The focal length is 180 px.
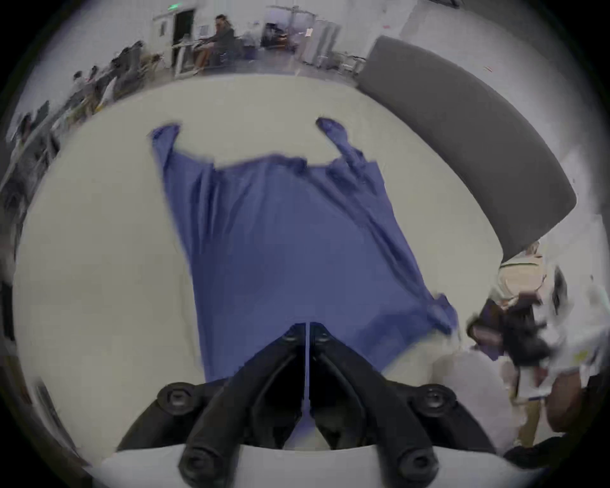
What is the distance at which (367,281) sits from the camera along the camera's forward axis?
10.25 inches

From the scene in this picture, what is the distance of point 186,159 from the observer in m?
0.29

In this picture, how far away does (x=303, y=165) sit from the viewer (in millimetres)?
338

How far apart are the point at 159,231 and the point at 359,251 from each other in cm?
31.9

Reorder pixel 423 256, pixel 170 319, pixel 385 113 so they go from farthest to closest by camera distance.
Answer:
pixel 385 113
pixel 423 256
pixel 170 319

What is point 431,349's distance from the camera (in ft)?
0.76

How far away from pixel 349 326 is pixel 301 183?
256 mm

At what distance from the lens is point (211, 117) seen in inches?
15.27

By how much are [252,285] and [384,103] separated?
1280 millimetres

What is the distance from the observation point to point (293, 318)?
21.2 centimetres

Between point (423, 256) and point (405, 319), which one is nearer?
point (405, 319)

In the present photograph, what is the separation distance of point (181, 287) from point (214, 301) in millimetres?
52

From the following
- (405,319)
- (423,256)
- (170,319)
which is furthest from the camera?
(423,256)

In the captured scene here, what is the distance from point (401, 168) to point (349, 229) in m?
0.34

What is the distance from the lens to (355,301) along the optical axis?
0.24 meters

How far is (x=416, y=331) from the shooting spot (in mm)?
242

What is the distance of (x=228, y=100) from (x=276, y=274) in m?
0.63

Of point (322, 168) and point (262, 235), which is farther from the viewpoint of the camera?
point (322, 168)

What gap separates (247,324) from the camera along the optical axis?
0.644 feet

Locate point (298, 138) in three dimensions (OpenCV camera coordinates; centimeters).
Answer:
(-1.8, -26.7, 40.5)

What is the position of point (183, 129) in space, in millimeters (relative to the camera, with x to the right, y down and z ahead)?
(-323, -305, 343)

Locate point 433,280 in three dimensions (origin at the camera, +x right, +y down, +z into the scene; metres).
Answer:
(0.254, 0.071, 0.299)
